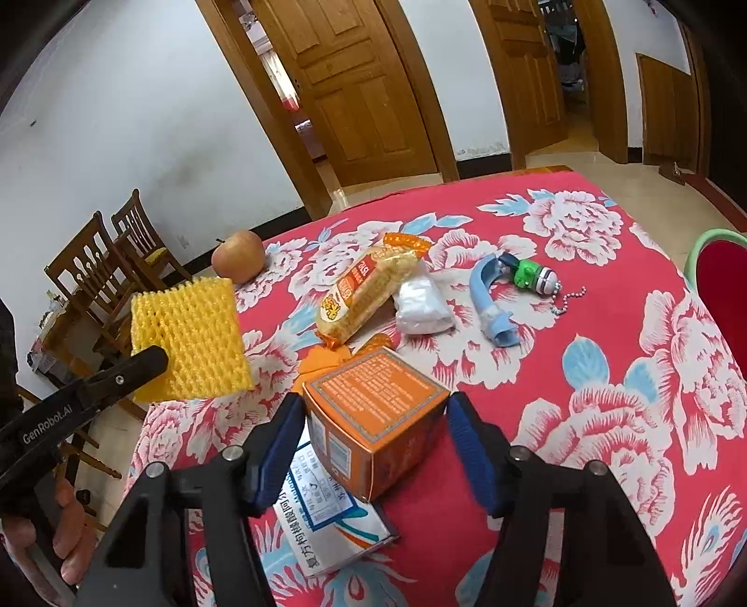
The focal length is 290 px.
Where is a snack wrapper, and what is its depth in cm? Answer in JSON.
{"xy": [364, 290], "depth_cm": 18.9}
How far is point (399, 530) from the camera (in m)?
0.115
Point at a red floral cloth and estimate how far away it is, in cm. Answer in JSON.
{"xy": [607, 374], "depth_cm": 12.3}
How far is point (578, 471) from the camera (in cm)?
6.5
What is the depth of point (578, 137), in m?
1.573
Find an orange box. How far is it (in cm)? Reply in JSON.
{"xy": [374, 416], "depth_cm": 10.2}
